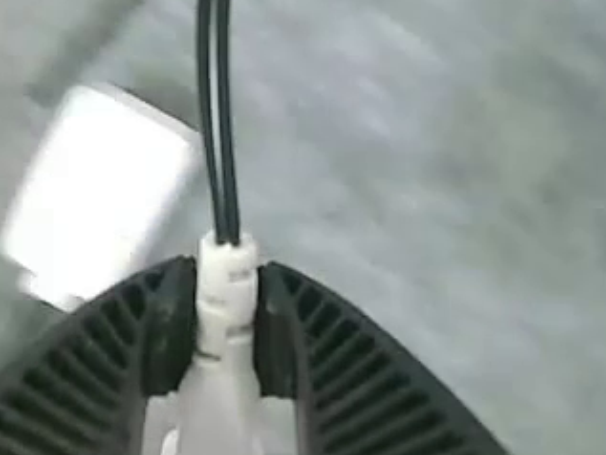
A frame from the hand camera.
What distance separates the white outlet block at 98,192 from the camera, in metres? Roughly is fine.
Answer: 0.23 metres.
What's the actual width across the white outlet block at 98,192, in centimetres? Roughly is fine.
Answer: 4 centimetres.
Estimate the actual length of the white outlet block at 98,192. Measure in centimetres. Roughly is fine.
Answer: 6 centimetres.
